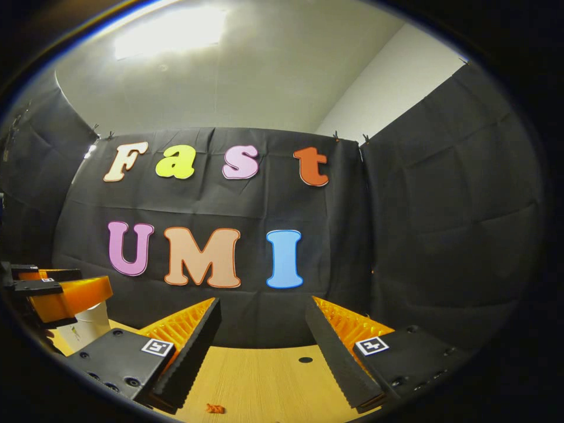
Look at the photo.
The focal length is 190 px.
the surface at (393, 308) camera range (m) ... 0.674
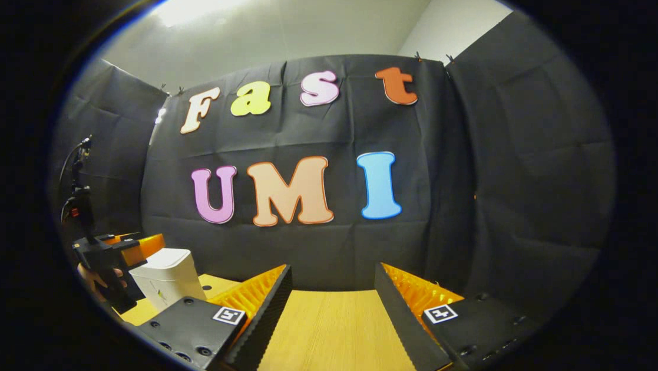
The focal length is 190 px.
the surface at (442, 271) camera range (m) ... 0.686
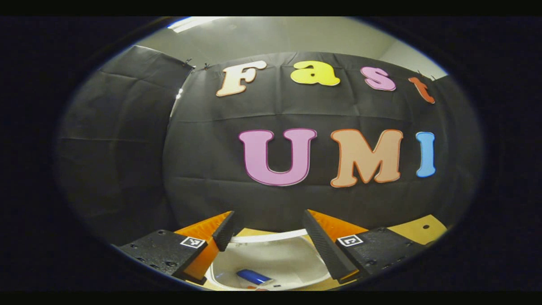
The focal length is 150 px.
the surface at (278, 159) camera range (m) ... 0.583
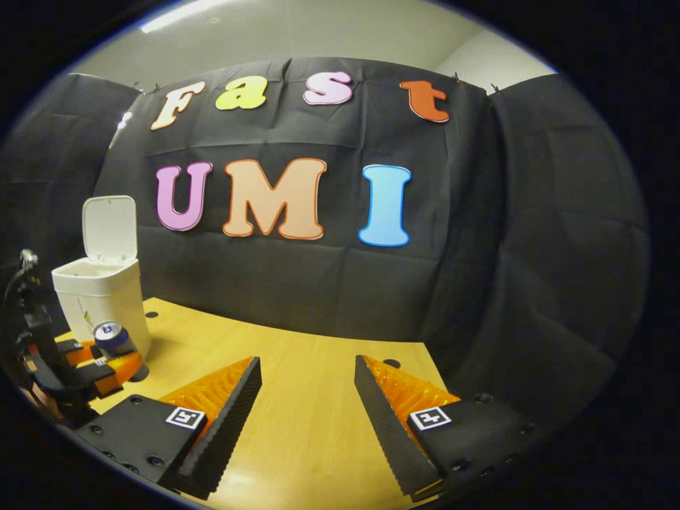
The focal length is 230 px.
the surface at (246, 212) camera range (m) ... 0.727
